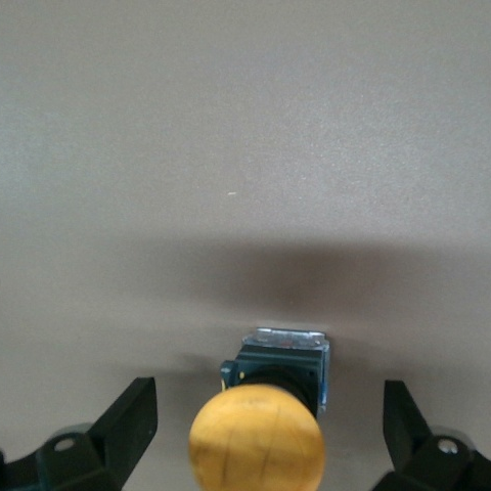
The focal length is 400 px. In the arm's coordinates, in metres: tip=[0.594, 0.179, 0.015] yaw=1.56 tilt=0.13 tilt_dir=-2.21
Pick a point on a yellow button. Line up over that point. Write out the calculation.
Yellow button: at (262, 435)
Spot straight below the gripper: (274, 391)
Offset right in the picture ≈ 0.007 m, ignoring height (the point only appears left of the landing spot because of the viewpoint)
Offset up in the picture ≈ 0.011 m, ignoring height (the point only appears below the landing spot because of the viewpoint)
Picture right, in the arm's axes = (cos(yaw), sin(yaw)) = (cos(1.56), sin(1.56)) = (0.011, 1.000)
Picture up, in the arm's axes = (-sin(yaw), cos(yaw)) = (-1.000, 0.011)
Move = offset right · picture right + offset up · picture up = 0.007 · (0.011, 1.000) + 0.011 · (-1.000, 0.011) = (-0.011, 0.007) m
Goal = tip + move = (0.594, 0.179) + (-0.011, 0.007) = (0.583, 0.186) m
Length of the move = √((-0.011)² + 0.007²) = 0.013 m
Lined up before moving (within 0.02 m)? 0.013 < 0.02, so yes
